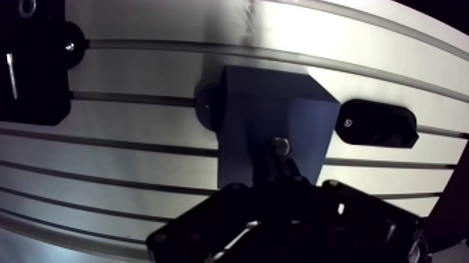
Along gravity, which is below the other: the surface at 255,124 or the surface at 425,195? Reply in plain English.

It's the surface at 425,195.

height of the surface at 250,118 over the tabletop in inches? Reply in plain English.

Its height is 2.7 inches.

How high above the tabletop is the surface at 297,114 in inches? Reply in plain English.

Its height is 2.7 inches.

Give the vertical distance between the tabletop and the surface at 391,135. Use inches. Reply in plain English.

It's 1.1 inches up.

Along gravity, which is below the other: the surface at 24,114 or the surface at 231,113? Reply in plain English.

It's the surface at 24,114.

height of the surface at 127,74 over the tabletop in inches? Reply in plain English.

It's 0.0 inches up.

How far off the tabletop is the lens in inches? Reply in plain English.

It's 8.7 inches up.

